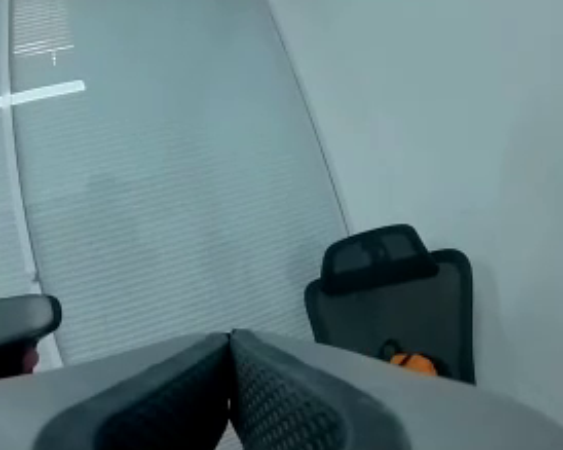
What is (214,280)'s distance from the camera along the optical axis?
39.64 inches

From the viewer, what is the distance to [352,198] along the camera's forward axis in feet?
3.971

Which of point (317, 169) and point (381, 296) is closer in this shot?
point (381, 296)

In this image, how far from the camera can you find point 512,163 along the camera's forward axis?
80.4 centimetres

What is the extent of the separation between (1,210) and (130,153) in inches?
18.52

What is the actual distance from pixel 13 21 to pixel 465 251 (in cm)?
189.9

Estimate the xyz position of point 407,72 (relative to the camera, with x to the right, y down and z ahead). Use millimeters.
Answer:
(473, -534, 1019)

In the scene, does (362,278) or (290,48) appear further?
(290,48)

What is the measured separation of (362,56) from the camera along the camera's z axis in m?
1.178

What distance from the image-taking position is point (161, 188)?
0.964 meters

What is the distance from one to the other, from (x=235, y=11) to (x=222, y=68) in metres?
0.323

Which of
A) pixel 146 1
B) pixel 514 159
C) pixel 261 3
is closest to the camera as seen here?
pixel 514 159

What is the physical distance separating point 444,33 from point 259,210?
0.858 m

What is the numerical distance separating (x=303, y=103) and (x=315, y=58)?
0.773 ft

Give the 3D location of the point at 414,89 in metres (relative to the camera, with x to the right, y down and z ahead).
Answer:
(0.490, -0.472, 1.025)

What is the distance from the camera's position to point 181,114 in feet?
3.310

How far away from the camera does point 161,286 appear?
3.081ft

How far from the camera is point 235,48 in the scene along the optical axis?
43.90 inches

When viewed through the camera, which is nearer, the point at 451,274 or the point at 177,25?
the point at 451,274

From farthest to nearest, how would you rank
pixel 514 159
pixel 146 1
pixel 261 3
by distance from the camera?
pixel 261 3 > pixel 146 1 > pixel 514 159

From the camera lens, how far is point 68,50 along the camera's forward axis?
33.82 inches

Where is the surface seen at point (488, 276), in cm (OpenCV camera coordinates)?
(69.3, 18.7, 98.0)

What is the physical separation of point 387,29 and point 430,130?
41.9cm
